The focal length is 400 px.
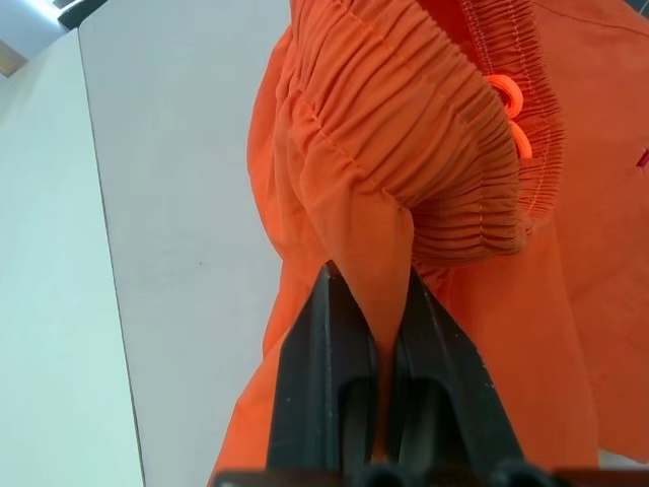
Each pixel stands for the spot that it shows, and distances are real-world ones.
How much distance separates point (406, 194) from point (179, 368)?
0.264 m

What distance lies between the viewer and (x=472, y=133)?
6.7 centimetres

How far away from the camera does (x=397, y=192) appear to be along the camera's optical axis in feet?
0.215

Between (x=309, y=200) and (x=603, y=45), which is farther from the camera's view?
(x=603, y=45)

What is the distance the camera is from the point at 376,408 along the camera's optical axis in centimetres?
6.6

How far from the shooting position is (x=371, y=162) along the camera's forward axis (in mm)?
64

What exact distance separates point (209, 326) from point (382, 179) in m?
0.247

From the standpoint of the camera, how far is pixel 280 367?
0.063m

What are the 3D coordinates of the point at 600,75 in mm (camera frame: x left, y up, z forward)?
(-154, 95, 221)

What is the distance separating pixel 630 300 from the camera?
0.600ft

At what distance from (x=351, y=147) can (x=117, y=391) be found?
0.311 m

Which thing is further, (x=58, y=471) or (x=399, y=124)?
(x=58, y=471)

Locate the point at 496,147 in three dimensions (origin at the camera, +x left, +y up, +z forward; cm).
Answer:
(-3.0, 1.7, 7.1)

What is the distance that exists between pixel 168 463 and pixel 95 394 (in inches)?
3.63

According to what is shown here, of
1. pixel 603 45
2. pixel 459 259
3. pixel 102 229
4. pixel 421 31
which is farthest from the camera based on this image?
pixel 102 229

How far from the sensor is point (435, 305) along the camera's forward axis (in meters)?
0.070

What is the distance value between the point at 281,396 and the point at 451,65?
58 millimetres

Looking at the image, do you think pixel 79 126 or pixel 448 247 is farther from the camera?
pixel 79 126

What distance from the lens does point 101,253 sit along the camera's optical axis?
361 millimetres

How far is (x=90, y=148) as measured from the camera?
0.429 meters

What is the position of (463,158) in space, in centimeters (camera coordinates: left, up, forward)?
(-2.4, 1.5, 6.8)

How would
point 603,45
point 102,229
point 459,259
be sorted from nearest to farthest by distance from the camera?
point 459,259 < point 603,45 < point 102,229
